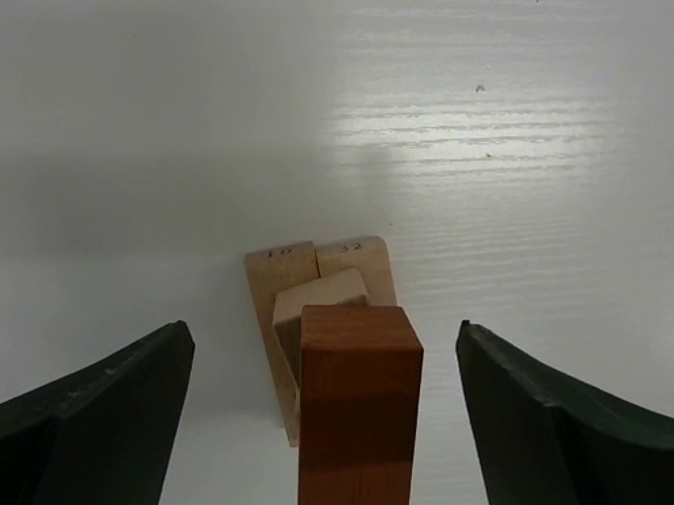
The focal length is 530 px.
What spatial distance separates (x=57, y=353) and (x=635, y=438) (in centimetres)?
19.5

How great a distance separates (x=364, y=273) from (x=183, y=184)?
7.0 cm

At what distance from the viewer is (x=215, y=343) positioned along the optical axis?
0.200 m

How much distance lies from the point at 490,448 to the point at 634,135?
138 mm

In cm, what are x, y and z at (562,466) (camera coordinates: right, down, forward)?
(3.3, 3.1, 7.5)

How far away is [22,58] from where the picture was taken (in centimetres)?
17.2

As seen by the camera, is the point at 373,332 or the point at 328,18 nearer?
the point at 373,332

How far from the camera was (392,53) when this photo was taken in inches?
7.04

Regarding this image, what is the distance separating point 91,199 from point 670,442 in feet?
0.590

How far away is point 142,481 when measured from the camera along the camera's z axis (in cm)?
11.1

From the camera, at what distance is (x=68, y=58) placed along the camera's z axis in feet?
0.566

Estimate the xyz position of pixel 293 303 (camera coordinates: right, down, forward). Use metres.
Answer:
(-0.014, 0.016, 0.167)

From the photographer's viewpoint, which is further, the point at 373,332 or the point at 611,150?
the point at 611,150

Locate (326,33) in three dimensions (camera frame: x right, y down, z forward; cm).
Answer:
(-0.3, -7.2, 17.6)

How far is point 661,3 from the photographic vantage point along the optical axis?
181mm

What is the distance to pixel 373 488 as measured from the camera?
0.135m

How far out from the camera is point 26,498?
72 millimetres

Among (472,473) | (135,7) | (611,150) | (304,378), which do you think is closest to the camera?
(304,378)

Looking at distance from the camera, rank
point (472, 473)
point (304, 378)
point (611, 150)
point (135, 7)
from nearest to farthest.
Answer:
1. point (304, 378)
2. point (135, 7)
3. point (611, 150)
4. point (472, 473)

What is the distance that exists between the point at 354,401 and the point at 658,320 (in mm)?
151

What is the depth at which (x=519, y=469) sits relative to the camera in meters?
0.094

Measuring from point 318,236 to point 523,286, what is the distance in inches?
3.22

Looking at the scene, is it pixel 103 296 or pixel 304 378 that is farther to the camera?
pixel 103 296
